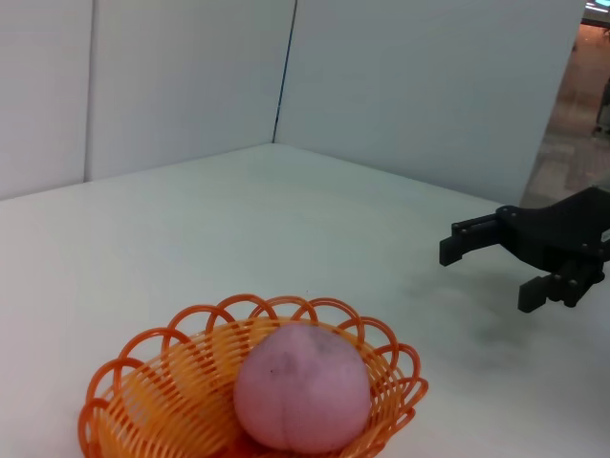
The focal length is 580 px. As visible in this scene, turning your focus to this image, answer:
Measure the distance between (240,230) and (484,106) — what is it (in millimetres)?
442

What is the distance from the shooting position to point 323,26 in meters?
0.827

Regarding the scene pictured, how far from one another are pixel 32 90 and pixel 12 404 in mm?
303

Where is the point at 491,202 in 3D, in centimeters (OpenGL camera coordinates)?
(25.6, 3.7, -80.4)

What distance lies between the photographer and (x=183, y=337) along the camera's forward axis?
0.932 ft

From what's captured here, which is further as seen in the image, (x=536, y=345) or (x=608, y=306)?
(x=608, y=306)

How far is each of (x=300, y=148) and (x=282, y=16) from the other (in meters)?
0.189

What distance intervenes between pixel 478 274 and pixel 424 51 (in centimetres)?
38.8

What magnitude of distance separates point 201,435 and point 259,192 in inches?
15.69

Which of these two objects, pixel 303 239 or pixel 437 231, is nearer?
pixel 303 239

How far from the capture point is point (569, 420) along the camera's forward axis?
34.4 centimetres

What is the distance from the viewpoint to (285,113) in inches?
34.58

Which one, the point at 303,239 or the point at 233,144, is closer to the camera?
the point at 303,239

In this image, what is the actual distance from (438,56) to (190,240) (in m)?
0.484

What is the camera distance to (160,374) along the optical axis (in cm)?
26.9

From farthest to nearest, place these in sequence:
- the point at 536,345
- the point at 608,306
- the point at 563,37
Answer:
the point at 563,37
the point at 608,306
the point at 536,345

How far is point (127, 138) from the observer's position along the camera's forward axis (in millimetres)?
598

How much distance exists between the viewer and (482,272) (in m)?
0.542

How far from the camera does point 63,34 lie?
49.3 centimetres

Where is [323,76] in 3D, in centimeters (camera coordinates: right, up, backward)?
(2.7, 22.2, -84.7)

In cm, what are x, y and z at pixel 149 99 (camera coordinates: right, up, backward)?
(-16.2, 13.5, -61.0)

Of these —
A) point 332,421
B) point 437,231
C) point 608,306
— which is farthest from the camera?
point 437,231

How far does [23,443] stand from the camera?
0.250 m
